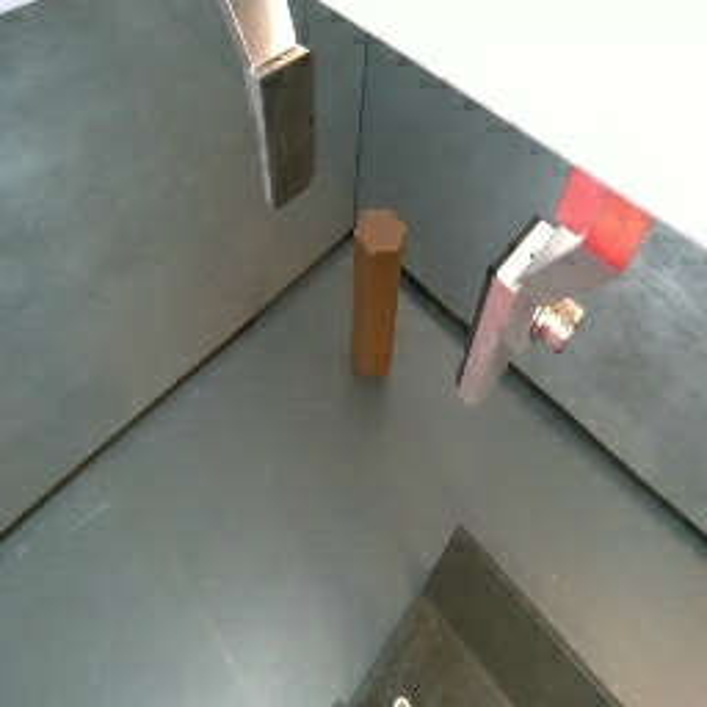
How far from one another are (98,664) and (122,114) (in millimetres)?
269

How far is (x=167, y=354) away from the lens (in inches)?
12.77

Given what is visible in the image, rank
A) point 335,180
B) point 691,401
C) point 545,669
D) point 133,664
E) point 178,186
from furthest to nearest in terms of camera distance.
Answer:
1. point 335,180
2. point 178,186
3. point 691,401
4. point 133,664
5. point 545,669

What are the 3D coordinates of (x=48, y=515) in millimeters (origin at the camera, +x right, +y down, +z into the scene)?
(-201, 81, 290)

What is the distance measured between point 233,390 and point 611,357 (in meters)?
0.28

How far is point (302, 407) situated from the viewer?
32.8cm

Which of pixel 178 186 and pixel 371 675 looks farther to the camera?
pixel 178 186

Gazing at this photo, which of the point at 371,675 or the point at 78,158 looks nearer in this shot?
the point at 371,675

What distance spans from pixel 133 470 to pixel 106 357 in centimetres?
6.3

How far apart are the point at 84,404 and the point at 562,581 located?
12.96 inches

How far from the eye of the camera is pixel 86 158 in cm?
29.3

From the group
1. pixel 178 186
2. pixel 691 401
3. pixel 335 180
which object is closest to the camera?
pixel 691 401

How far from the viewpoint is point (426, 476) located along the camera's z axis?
0.994 ft

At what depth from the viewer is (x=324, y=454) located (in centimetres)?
31.1

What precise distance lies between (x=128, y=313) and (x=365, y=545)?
0.679 ft

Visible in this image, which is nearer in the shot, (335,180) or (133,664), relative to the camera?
(133,664)

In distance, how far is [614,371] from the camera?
29.9cm

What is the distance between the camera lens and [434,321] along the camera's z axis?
1.204 ft

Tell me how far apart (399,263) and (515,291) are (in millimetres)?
168

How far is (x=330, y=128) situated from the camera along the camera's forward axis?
38.4 centimetres

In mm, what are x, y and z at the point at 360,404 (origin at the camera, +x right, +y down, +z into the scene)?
(12, 27, 330)

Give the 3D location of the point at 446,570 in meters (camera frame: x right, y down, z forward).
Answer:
(0.059, 0.094, 0.252)

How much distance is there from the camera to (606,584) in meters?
0.27
